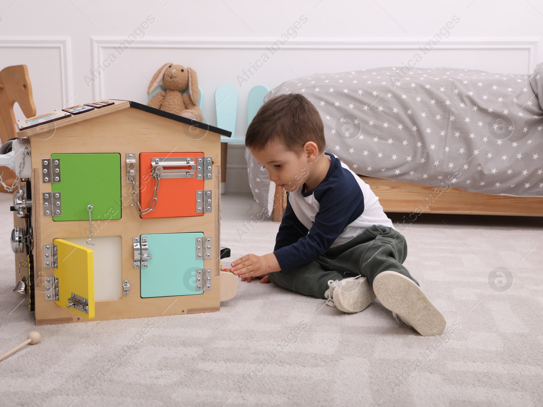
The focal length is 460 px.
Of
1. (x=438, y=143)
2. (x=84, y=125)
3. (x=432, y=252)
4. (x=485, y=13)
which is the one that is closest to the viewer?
(x=84, y=125)

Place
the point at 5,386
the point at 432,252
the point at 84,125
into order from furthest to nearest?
the point at 432,252
the point at 84,125
the point at 5,386

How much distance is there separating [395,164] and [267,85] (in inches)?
48.5

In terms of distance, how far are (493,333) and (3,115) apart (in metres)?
2.30

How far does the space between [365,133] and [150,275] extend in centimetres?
103

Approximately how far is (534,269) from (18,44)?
278 cm

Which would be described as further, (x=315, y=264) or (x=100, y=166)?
(x=315, y=264)

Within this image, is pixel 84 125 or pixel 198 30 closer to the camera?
pixel 84 125

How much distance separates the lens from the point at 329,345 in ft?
2.42

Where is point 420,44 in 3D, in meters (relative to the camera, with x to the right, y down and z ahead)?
(0.82, -0.87, 2.54)

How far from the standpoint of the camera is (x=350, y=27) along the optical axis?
101 inches

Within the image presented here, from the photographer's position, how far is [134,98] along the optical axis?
8.78 ft

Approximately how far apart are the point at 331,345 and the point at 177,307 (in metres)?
0.30

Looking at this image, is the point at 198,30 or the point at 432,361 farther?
the point at 198,30

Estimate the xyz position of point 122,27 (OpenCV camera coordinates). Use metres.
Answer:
(-0.84, -0.99, 2.60)

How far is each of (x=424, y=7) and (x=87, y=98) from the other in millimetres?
1965

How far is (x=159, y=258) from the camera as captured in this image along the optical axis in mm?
844

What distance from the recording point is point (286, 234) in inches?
43.5

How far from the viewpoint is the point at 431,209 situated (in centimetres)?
166

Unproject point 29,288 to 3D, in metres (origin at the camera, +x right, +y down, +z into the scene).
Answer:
(-0.44, 0.15, 0.83)

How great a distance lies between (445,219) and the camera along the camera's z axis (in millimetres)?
1861

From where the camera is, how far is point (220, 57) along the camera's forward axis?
8.56 ft

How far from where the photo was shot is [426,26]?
2.53m
